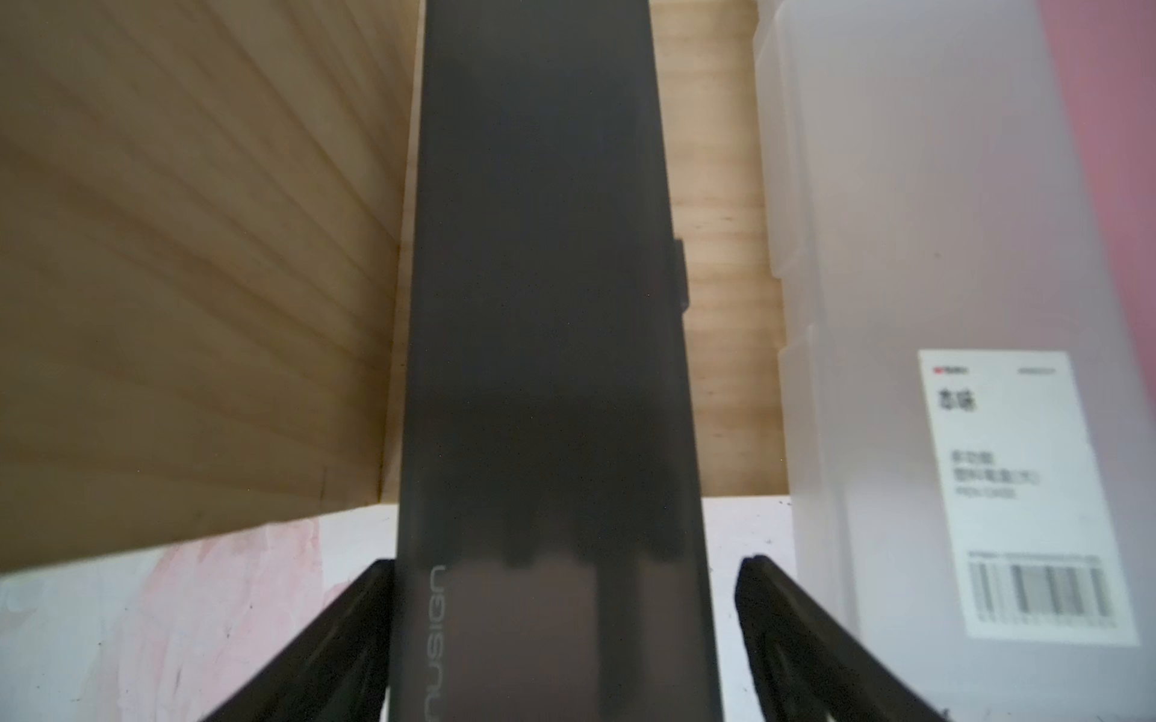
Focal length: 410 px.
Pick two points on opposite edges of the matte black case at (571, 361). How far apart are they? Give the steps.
True span ~ 6.6 cm
Endpoints: (409, 361), (685, 361)
Span in pixels = 685 - 409 = 276 px
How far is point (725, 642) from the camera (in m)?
0.161
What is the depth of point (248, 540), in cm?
17.8
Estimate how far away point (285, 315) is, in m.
0.081
